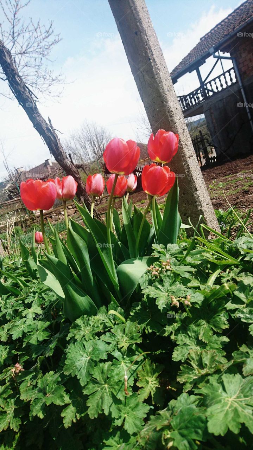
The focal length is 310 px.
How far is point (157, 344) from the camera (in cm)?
50.8
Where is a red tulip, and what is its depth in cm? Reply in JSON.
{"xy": [121, 156], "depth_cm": 50.8}
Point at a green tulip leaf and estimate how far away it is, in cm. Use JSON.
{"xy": [170, 218], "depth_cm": 59.6}
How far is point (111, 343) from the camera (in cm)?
46.7
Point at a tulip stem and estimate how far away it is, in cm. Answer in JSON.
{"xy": [108, 224], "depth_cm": 55.8}
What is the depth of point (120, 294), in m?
0.572
